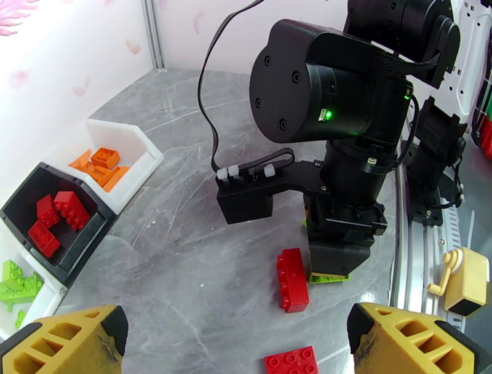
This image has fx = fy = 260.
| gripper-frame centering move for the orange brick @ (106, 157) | left: 23 cm, down: 4 cm |
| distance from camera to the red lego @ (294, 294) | 24 cm |
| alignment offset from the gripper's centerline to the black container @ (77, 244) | left: 20 cm, down: 9 cm |
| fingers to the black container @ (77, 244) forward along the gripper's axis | 15 cm |
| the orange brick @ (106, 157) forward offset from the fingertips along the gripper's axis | 33 cm |
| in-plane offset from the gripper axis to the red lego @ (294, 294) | right: 5 cm, down: 11 cm |
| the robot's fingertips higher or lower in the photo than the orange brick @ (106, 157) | lower |
